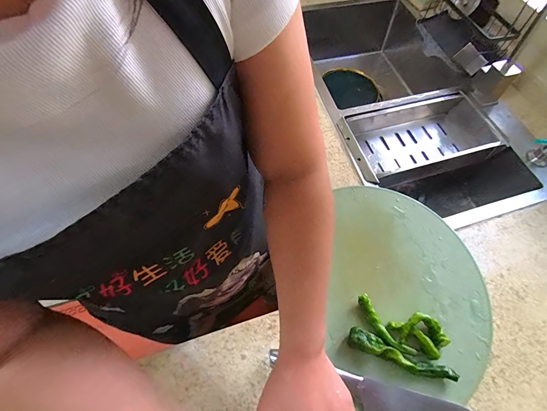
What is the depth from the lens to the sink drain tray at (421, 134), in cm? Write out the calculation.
Edge pixels: (351, 155), (487, 119)
Physical size across the view: about 32.4 cm
Size in the image = sqrt((487 - 351)^2 + (155 - 119)^2) = 141 px
Focal length: about 300 px
Depth = focal length * physical size / size in the image = 300 * 32.4 / 141 = 68.9 cm
